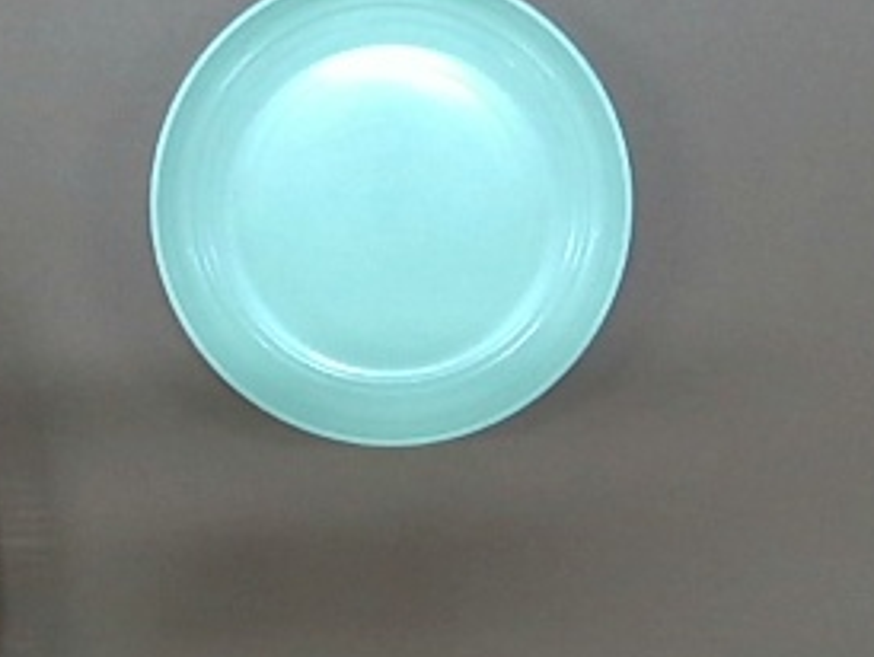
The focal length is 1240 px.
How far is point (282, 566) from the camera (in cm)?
55.8
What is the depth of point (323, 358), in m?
0.535
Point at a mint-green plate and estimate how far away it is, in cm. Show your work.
Pixel: (393, 164)
Edge pixels: (151, 204), (629, 204)
Size in the image = 629 - 151 = 478 px
Real size ≈ 19.7 cm
Distance = focal length × real size / size in the image = 1240 × 19.7 / 478 = 51.1 cm
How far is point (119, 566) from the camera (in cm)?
55.8
